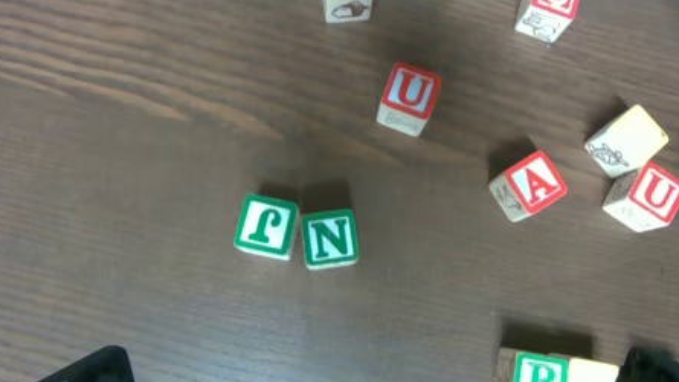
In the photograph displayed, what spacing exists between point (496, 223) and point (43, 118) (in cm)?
29.0

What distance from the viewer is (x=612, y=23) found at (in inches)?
13.55

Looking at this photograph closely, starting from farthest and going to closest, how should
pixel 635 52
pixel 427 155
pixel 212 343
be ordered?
pixel 635 52, pixel 427 155, pixel 212 343

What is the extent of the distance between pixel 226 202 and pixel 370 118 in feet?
0.344

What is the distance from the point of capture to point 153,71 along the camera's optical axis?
1.071 feet

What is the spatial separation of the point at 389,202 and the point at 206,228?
11.3cm

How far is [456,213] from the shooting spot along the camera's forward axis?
310 millimetres

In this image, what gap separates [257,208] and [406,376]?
13.1cm

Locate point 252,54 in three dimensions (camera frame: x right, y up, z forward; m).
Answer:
(-0.056, 0.089, 0.331)

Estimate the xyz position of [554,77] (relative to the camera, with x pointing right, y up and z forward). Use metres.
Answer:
(0.148, 0.078, 0.333)

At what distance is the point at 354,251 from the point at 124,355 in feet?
0.594

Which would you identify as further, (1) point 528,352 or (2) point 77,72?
(2) point 77,72

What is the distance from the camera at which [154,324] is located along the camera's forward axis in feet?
0.957

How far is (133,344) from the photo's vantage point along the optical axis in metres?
0.289

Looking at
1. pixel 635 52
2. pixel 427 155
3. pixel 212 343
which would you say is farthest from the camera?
pixel 635 52

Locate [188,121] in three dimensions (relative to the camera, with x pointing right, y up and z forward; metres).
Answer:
(-0.094, 0.044, 0.319)

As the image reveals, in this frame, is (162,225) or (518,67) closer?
(162,225)

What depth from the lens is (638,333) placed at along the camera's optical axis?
0.296 m

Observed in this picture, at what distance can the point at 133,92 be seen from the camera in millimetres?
323

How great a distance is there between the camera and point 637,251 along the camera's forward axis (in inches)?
12.11

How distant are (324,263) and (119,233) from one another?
127mm

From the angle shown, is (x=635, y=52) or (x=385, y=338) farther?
(x=635, y=52)

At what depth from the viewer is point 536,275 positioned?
0.303 m
